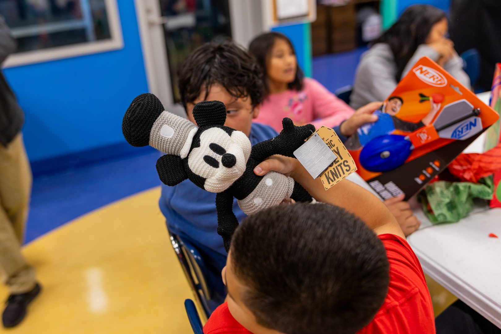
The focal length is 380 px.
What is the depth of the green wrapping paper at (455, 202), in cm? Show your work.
Edges: (417, 198), (493, 191)
Physical span ≈ 17.0 cm
Span in the image = sqrt((493 - 417)^2 + (198 - 191)^2) = 76 px
Distance from the camera = focal length * physical span / span in the image = 380 * 17.0 / 76 = 85.0 cm
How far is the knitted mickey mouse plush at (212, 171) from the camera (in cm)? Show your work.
Edges: (122, 130), (314, 130)
Physical span ≈ 26.0 cm
Span in the image = 314 - 122 = 192 px
Distance from the camera = focal length * physical span / span in the image = 380 * 26.0 / 192 = 51.5 cm
